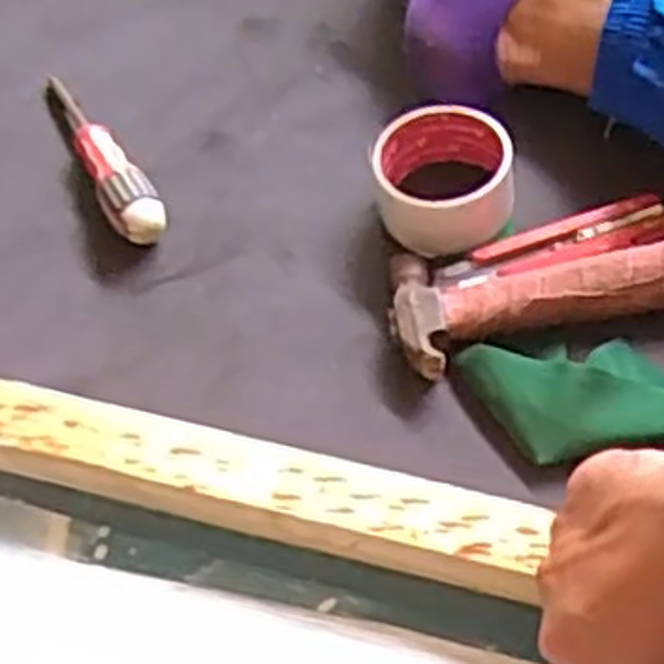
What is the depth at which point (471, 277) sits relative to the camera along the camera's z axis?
0.651 metres

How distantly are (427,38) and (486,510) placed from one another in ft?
1.044

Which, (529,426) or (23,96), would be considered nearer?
(529,426)

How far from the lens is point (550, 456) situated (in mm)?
596

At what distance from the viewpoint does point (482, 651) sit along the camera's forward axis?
550 mm

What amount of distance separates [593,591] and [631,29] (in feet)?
1.166

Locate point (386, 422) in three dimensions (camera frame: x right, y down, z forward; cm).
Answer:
(3.1, 4.9, 63.5)

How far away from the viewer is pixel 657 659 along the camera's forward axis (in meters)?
0.440

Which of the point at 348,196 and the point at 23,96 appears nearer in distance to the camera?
the point at 348,196

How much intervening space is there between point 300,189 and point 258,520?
0.771 ft

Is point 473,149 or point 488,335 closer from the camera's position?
point 488,335

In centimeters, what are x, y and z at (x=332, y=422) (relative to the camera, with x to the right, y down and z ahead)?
(0.1, 5.0, 64.3)

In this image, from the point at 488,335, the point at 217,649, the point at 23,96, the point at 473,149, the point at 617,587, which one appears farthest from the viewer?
the point at 23,96

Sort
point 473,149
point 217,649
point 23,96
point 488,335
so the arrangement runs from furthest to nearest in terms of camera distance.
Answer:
point 23,96
point 473,149
point 488,335
point 217,649

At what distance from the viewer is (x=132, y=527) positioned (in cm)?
60.7

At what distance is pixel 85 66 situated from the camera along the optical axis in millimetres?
790

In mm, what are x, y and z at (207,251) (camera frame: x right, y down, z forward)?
(-73, -49, 706)

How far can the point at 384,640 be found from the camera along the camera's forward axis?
0.560 meters

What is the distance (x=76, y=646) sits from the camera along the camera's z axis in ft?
1.931

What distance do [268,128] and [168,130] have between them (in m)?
0.063

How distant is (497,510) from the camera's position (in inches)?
21.59

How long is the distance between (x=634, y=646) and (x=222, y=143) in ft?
1.427

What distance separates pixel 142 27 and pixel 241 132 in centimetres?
12.2
